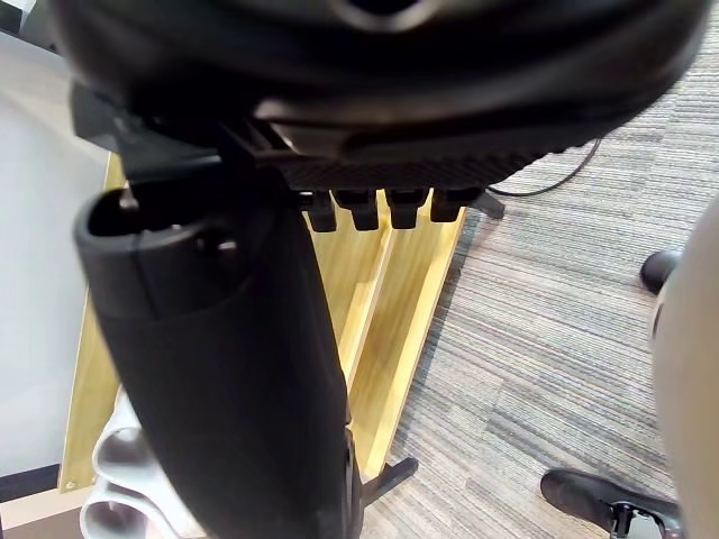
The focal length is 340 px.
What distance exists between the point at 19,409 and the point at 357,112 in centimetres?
55.4

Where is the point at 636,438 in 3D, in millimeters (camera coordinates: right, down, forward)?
(385, 237, 486)

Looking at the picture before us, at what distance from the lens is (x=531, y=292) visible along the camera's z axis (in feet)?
1.924

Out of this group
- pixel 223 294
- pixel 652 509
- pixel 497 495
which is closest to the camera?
pixel 223 294

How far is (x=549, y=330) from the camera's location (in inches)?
22.26

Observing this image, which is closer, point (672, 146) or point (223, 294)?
point (223, 294)

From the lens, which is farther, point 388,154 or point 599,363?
point 599,363

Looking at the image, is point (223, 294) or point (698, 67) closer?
point (223, 294)

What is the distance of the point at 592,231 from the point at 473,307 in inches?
9.02

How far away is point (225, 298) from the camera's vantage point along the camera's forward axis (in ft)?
0.157

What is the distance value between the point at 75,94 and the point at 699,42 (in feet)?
0.285

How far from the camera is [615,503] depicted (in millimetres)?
469

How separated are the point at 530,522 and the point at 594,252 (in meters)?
0.455

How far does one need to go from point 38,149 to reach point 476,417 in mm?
720

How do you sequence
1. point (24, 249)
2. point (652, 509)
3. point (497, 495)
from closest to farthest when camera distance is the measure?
point (24, 249)
point (652, 509)
point (497, 495)

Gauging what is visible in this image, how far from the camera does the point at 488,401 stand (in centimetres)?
61.3

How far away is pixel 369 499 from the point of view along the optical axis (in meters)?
0.572

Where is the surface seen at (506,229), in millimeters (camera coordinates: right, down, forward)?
(252, -82, 622)

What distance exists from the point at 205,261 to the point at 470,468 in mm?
711

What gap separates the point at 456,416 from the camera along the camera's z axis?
2.118ft

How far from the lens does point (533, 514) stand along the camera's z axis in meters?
0.555

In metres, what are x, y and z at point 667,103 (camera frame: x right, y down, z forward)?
(0.444, -0.254, 0.498)

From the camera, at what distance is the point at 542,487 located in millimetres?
541
